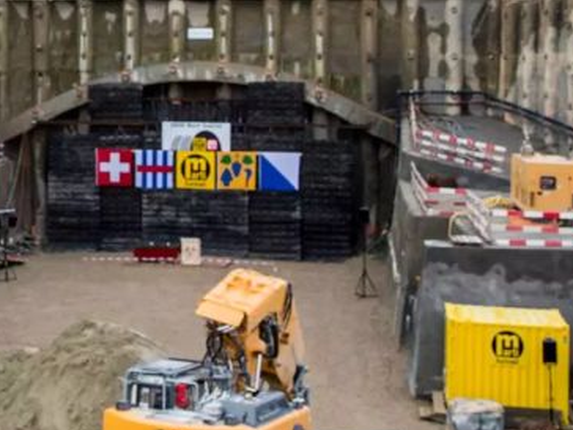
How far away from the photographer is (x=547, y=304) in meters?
19.8

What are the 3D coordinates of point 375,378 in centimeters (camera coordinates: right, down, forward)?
(138, 257, 2080)

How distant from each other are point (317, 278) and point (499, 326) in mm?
11773

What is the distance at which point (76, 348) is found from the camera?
61.4ft

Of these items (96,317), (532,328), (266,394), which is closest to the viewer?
(266,394)

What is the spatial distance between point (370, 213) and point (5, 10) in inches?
433

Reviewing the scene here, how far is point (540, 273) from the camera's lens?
19.9 m

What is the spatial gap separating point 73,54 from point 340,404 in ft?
57.3

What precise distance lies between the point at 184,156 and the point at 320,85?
3.91 m

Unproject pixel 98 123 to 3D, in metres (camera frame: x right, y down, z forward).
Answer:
(-4.81, -2.35, 33.21)

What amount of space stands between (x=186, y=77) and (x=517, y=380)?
1700cm

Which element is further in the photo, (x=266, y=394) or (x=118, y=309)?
(x=118, y=309)

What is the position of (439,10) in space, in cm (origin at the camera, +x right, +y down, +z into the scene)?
(377, -508, 3322)

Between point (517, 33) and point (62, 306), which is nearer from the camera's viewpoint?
point (62, 306)

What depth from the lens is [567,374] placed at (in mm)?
18034

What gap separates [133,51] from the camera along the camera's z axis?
33740mm

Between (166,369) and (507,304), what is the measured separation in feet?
25.3

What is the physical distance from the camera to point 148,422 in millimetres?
12411

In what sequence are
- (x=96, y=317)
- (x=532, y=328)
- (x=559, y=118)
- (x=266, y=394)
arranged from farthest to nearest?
(x=559, y=118)
(x=96, y=317)
(x=532, y=328)
(x=266, y=394)

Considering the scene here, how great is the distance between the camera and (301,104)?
3261 cm

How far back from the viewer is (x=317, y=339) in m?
23.3

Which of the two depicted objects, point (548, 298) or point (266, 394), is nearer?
point (266, 394)

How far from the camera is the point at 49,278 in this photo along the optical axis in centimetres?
2891
